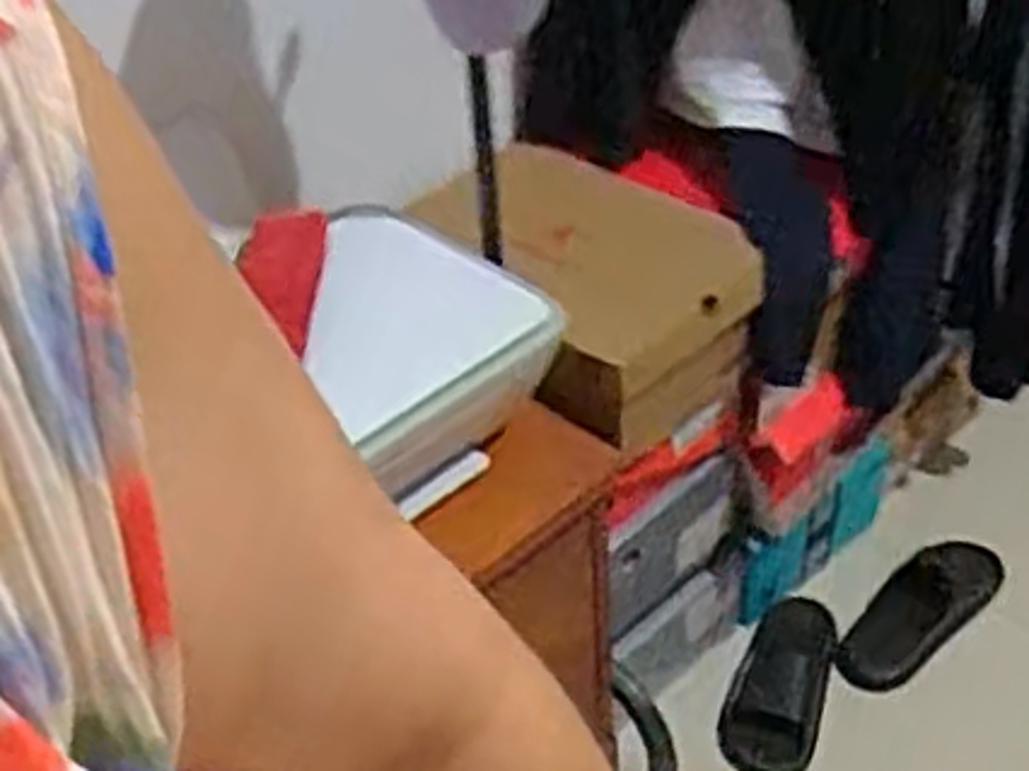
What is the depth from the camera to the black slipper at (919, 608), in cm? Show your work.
Edges: (844, 682), (985, 546)
True span across the view ~ 23.6 cm
Span in pixels = sqrt((985 - 844)**2 + (682 - 546)**2) = 196 px
Focal length ~ 1430 px
Distance from the camera = focal length * true span / span in pixels = 1430 * 23.6 / 196 = 172.2 cm
